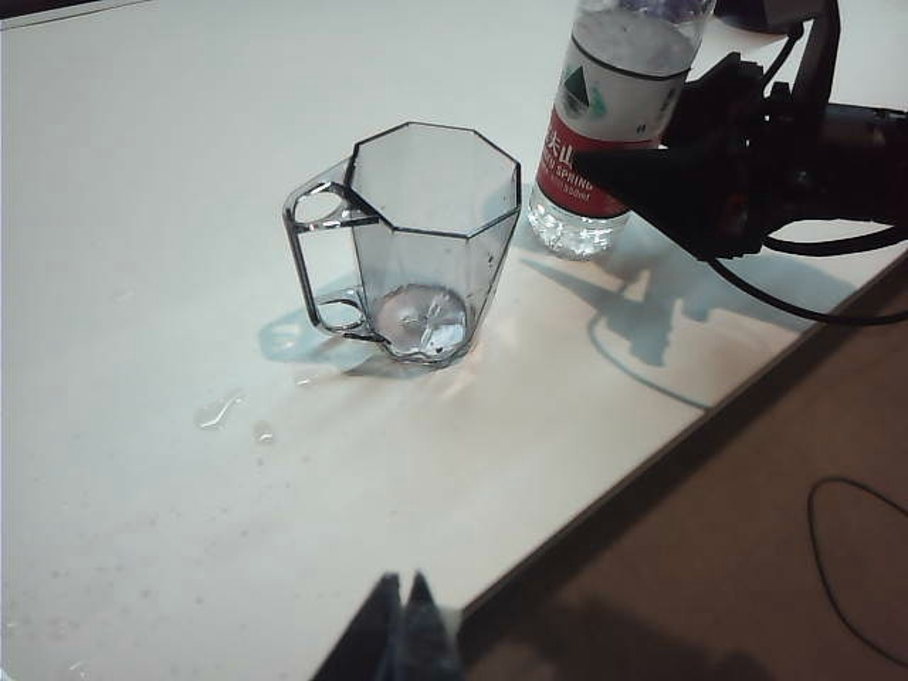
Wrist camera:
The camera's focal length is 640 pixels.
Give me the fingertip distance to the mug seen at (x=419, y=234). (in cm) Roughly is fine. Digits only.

19

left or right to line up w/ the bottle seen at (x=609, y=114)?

right

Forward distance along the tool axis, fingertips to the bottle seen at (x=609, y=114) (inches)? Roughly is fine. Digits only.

11

